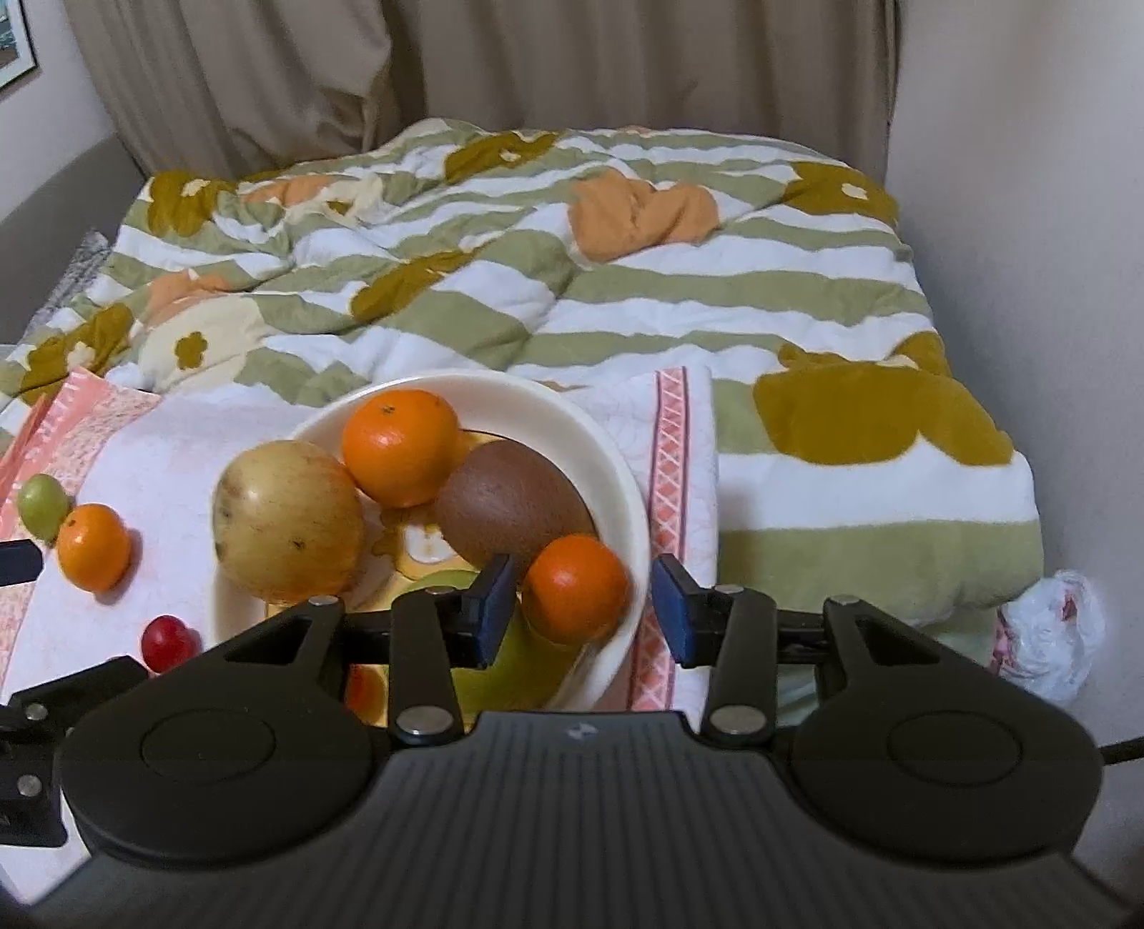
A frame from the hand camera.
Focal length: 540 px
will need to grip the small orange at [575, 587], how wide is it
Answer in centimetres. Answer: 3.7 cm
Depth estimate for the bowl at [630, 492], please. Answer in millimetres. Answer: Its depth is about 204 mm.
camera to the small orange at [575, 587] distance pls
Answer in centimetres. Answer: I'd say 16.8 cm.
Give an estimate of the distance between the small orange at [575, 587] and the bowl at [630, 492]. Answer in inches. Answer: Looks like 1.9 in.
